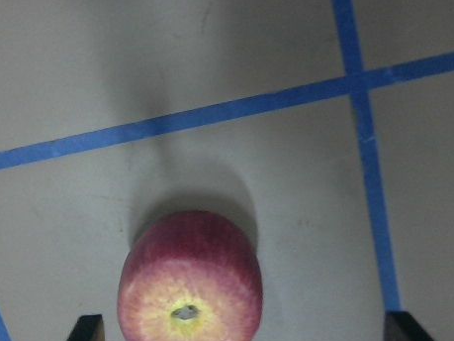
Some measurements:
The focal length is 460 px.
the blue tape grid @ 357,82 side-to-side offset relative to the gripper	right by 6.6 cm
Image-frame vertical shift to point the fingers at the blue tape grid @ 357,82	up
